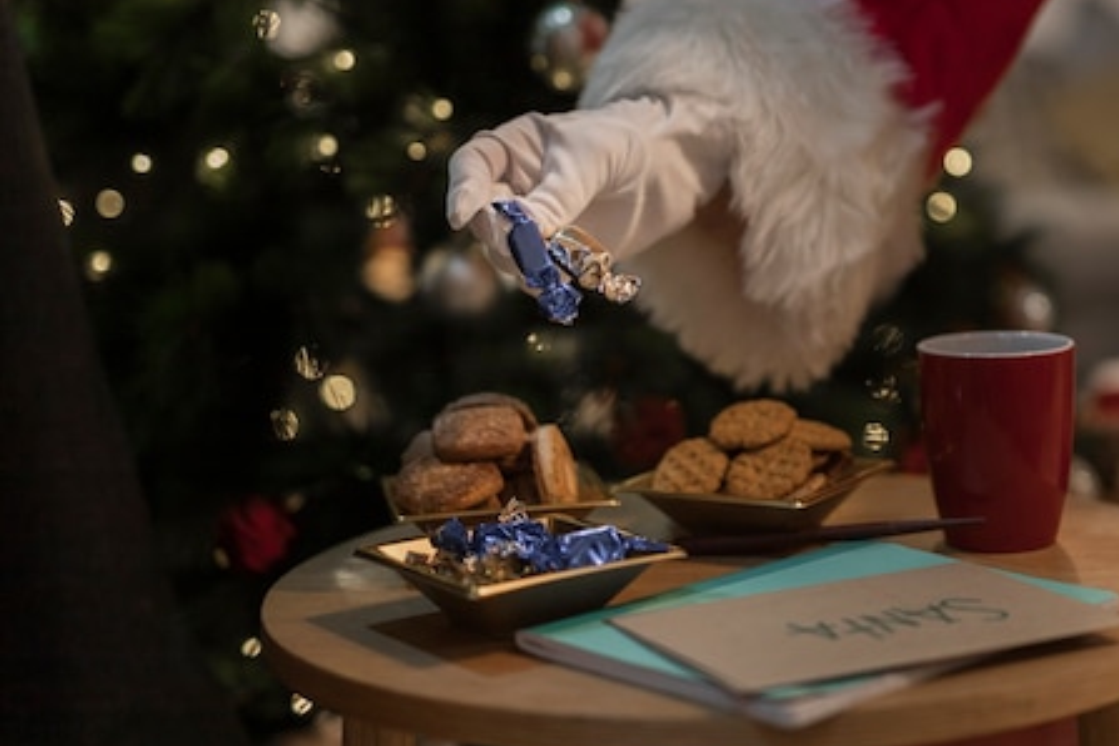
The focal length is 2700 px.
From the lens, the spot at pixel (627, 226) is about 1.46 m away.
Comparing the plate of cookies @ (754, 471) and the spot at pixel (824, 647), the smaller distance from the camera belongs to the spot at pixel (824, 647).
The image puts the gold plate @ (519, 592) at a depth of 1.25 m.
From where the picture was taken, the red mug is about 1.38 m away.
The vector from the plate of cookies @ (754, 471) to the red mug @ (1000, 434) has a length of 0.13 m.
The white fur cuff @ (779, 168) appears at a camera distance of 1.49 m.
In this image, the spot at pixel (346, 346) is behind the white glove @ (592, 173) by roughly 0.65 m.
